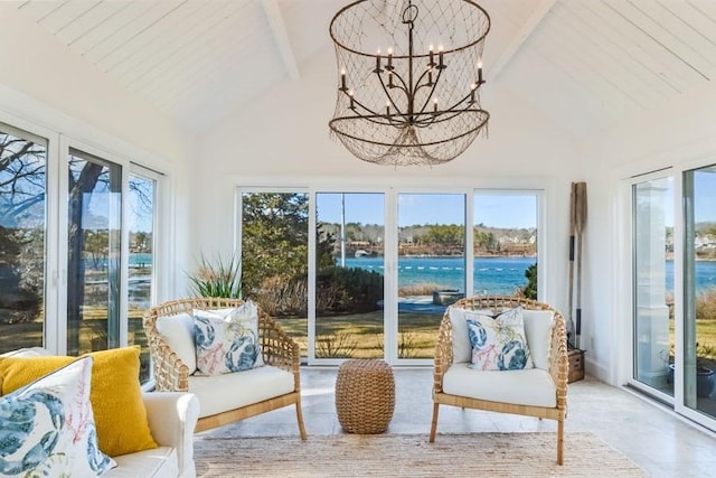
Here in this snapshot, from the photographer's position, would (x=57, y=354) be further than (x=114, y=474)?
Yes

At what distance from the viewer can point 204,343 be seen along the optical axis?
2873mm

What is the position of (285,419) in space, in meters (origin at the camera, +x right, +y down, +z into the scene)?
(-0.53, 1.32, 3.31)

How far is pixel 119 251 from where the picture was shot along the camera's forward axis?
345 centimetres

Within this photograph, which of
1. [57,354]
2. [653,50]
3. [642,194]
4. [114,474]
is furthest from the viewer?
[642,194]

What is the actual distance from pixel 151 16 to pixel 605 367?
467 centimetres

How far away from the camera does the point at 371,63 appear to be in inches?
183

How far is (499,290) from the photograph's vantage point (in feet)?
15.7

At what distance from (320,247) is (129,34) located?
2562 millimetres

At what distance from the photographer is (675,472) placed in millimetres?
2516

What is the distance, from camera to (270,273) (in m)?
4.72

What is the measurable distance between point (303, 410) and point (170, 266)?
6.02 ft

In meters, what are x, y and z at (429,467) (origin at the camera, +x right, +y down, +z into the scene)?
(0.40, 1.30, 2.56)

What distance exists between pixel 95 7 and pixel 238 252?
104 inches

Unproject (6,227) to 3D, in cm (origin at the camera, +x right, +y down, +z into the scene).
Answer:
(-180, -6, 230)

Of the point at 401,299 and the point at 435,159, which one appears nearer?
the point at 435,159

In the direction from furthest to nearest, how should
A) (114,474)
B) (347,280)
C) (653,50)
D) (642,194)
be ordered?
(347,280)
(642,194)
(653,50)
(114,474)

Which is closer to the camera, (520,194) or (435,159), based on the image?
(435,159)

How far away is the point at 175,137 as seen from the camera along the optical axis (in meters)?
4.14

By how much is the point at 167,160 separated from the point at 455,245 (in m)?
2.93

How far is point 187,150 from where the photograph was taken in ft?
14.5

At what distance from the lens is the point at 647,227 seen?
12.9ft

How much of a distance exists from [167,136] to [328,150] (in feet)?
5.00
